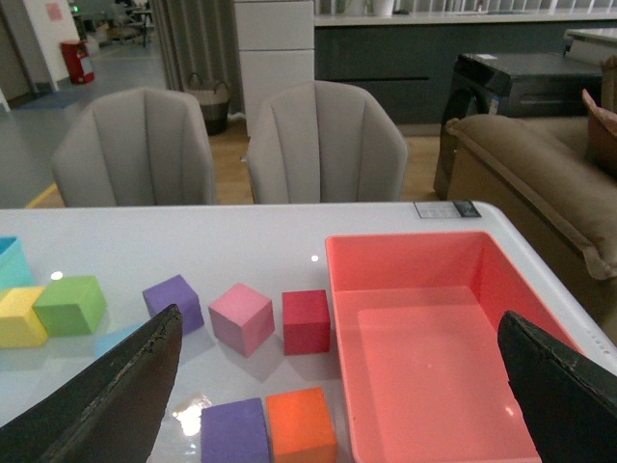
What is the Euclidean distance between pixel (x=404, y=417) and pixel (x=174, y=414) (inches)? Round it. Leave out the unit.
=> 11
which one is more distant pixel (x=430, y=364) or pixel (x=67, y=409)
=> pixel (x=430, y=364)
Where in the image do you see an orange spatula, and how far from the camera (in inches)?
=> Orange spatula not visible
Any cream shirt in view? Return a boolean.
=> False
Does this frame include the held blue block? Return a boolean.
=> False
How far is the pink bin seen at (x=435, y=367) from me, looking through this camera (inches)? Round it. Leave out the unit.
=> 20
